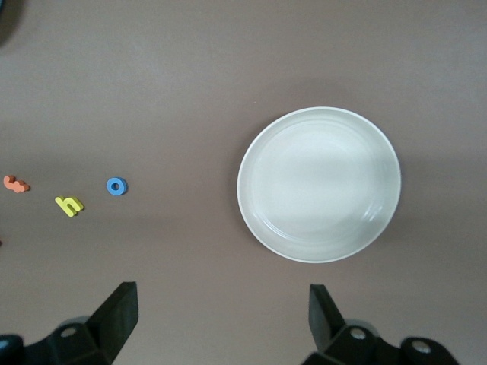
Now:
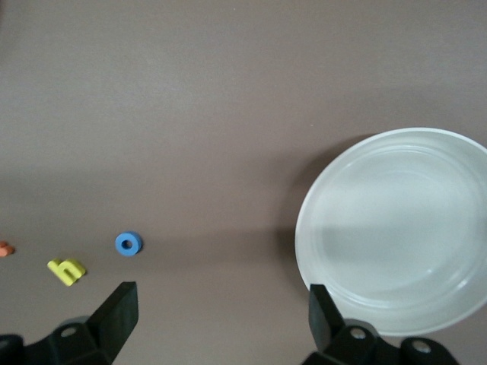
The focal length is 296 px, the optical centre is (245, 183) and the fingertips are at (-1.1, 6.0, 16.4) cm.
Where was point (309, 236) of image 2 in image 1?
[248, 186]
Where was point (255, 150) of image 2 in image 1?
[212, 118]
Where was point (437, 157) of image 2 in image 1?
[345, 130]
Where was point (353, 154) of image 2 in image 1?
[281, 125]
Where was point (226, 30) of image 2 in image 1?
[194, 27]
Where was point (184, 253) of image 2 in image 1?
[158, 196]
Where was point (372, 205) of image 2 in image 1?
[297, 165]
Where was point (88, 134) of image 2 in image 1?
[89, 101]
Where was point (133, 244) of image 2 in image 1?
[120, 186]
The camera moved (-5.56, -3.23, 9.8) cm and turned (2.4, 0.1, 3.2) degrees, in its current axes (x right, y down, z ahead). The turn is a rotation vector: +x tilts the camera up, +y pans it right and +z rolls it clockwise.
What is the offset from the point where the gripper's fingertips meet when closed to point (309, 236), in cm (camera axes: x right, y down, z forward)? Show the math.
In image 1: (248, 186)
Lens distortion: small
With the camera's turn undone = (248, 186) rotated by (-2.4, -0.1, -3.2) degrees = (248, 198)
Disparity in x = 248 − 309 = -61 px
Pixels from centre = 248 − 245 = 3 px
Depth = (focal length × move right − pixels from centre × move ahead) / disparity = (296 × (-5.56) − 3 × 9.8) / (-61) = (-1645.76 − 29.4) / (-61) = -1675.16 / (-61) = 27.5 cm
Right of the camera = (x − centre x) × depth / focal length = (309 − 245) × 27.5 / 296 = 5.9 cm
Down from the camera = (y − centre y) × depth / focal length = (236 − 183) × 27.5 / 296 = 4.9 cm
Offset = (right, down, depth) − fingertips = (5.9, 4.9, 27.5) − (-1.1, 6.0, 16.4) = (7.0, -1.1, 11.1) cm
Between the fingers? no
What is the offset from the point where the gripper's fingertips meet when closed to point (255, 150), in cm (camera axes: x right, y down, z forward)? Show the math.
In image 1: (212, 118)
Lens distortion: small
With the camera's turn undone = (212, 118) rotated by (-2.4, -0.1, -3.2) degrees = (209, 133)
Disparity in x = 209 − 255 = -46 px
Pixels from centre = 209 − 245 = -36 px
Depth = (focal length × move right − pixels from centre × move ahead) / disparity = (296 × (-5.56) − (-36) × 9.8) / (-46) = (-1645.76 − (-352.8)) / (-46) = -1292.96 / (-46) = 28.1 cm
Right of the camera = (x − centre x) × depth / focal length = (255 − 245) × 28.1 / 296 = 0.9 cm
Down from the camera = (y − centre y) × depth / focal length = (150 − 183) × 28.1 / 296 = -3.1 cm
Offset = (right, down, depth) − fingertips = (0.9, -3.1, 28.1) − (-1.1, 6.0, 16.4) = (2.0, -9.1, 11.7) cm
Between the fingers? no
